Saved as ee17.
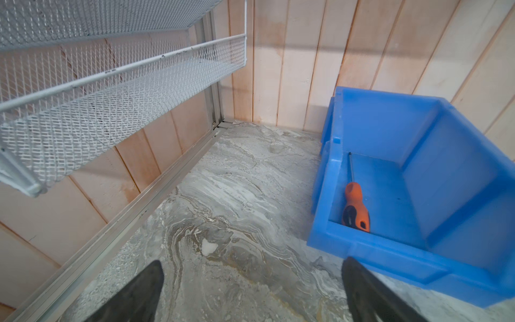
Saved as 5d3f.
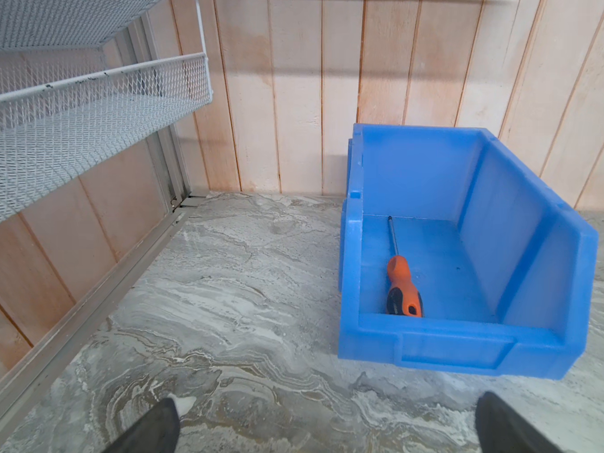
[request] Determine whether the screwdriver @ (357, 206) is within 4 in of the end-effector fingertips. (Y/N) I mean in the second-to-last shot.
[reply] N.
